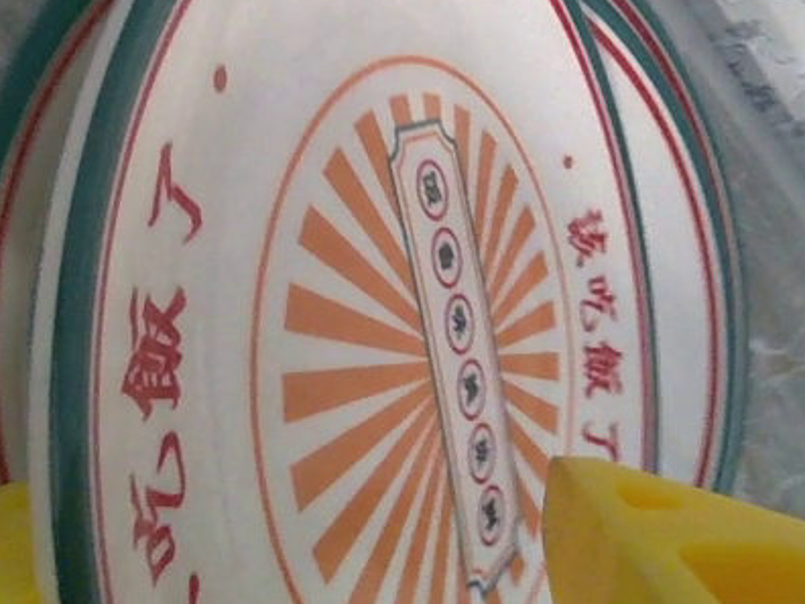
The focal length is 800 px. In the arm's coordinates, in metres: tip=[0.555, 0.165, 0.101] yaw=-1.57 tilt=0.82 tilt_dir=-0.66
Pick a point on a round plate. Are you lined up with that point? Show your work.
Round plate: at (348, 297)
Going straight down, the gripper lands at: (127, 436)
Gap right in the picture ≈ 0.025 m
Gap up in the picture ≈ 0.026 m
Picture right, in the arm's axes = (cos(yaw), sin(yaw)) = (cos(-1.57), sin(-1.57)) = (0.001, -1.000)
Picture up, in the arm's axes = (-sin(yaw), cos(yaw)) = (1.000, 0.001)
Move = gap right × picture right + gap up × picture up = 0.025 × (0.001, -1.000) + 0.026 × (1.000, 0.001) = (0.026, -0.025) m
Goal = tip + move = (0.555, 0.165) + (0.026, -0.025) = (0.581, 0.140) m
Length of the move = √(0.026² + (-0.025)²) = 0.036 m
Lined up (within 0.02 m)? 0.036 ≥ 0.02, so no
